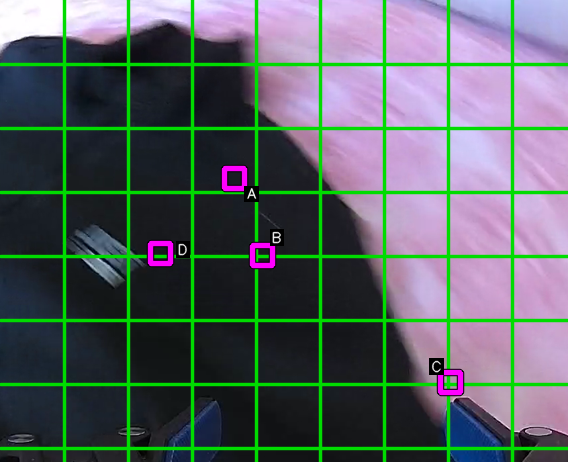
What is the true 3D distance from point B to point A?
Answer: 65 millimetres.
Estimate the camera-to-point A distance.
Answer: 329 millimetres.
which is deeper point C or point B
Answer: Point B.
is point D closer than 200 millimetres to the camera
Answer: No.
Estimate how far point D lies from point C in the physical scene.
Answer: 183 millimetres.
